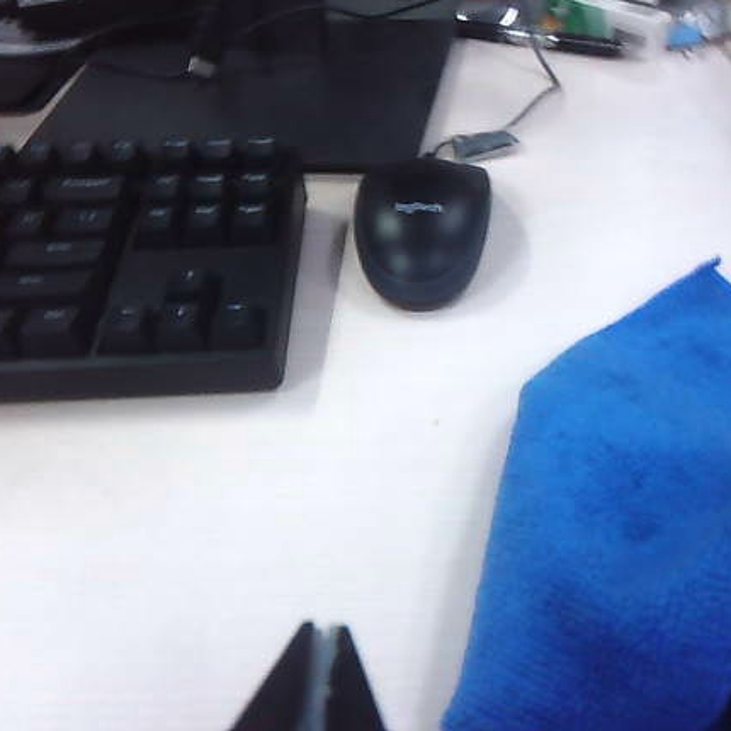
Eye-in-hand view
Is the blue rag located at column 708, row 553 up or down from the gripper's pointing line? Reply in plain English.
For pointing at the blue rag located at column 708, row 553, the required vertical shift in the tool frame is down.

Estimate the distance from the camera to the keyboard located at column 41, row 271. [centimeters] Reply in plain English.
I'd estimate 30.4 centimeters.

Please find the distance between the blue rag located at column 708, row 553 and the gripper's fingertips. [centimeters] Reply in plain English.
I estimate 10.2 centimeters.

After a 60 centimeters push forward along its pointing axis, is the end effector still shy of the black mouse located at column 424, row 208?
No

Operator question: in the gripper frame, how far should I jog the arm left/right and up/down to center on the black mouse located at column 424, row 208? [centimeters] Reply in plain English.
The gripper should go 1.8 centimeters to the right and 3.5 centimeters down.

